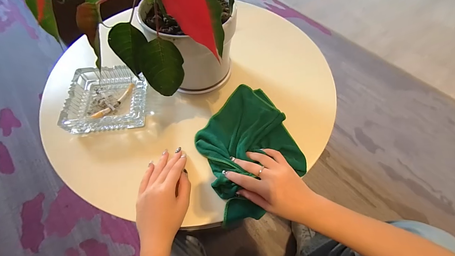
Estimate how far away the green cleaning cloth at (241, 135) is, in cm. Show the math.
Edge pixels: (216, 113), (264, 215)
Real size ≈ 21.9 cm
Size in pixels = √((264 - 216)² + (215 - 113)²) = 113 px
Focal length ≈ 200 px
Depth = focal length × real size / size in pixels = 200 × 21.9 / 113 = 38.8 cm
